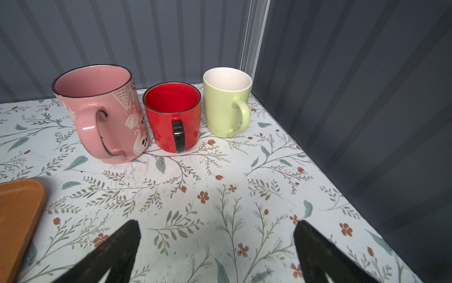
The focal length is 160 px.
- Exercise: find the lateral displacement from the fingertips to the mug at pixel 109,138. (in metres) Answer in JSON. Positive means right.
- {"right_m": -0.141}
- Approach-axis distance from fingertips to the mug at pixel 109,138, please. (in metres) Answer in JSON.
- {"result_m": 0.126}
